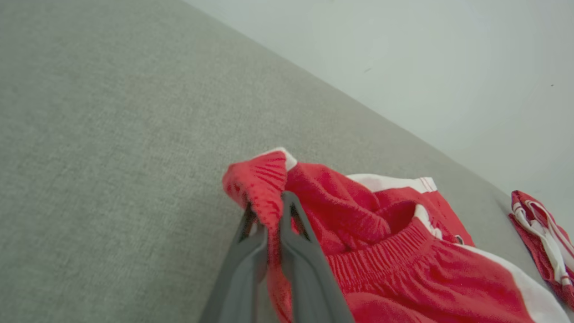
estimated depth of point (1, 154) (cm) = 11.4
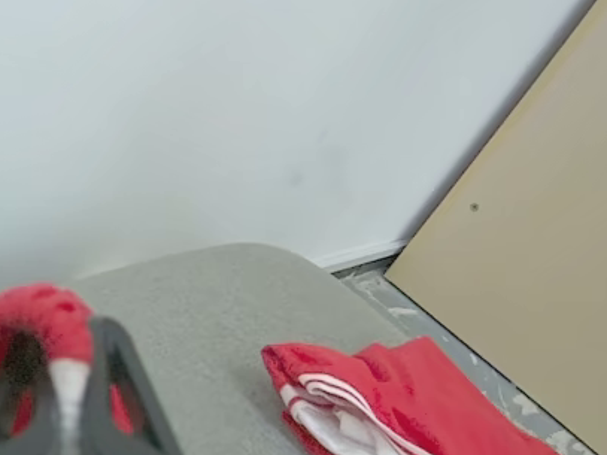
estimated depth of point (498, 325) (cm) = 154.0
